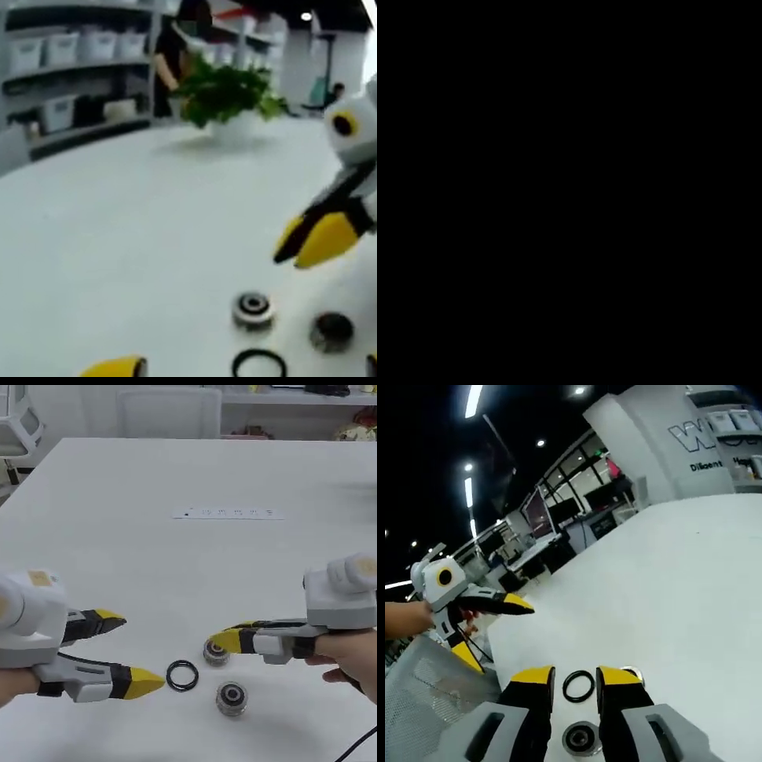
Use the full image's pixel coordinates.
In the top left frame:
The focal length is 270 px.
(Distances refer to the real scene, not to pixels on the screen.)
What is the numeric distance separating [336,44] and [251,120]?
466.9 cm

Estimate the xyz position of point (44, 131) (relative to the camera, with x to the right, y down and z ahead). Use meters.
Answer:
(-1.245, -0.514, 2.079)

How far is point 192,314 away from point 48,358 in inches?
6.32

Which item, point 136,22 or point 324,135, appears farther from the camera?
point 136,22

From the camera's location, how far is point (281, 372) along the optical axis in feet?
0.583

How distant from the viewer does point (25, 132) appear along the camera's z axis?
6.029ft

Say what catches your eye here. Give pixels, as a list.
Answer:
- ring [260, 369]

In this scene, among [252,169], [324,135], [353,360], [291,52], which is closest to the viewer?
[353,360]

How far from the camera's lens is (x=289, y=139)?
1.025 m

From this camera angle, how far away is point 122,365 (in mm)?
91

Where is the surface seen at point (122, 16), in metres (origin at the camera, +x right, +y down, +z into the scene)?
(-0.703, -1.619, 2.162)

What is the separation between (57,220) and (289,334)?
0.442m

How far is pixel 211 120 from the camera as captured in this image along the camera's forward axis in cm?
88.9

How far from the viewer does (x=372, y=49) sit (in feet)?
11.879

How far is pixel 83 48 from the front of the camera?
1.889 metres

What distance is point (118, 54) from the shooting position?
2110 millimetres

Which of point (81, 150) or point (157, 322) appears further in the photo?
point (81, 150)

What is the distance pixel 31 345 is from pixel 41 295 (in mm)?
79
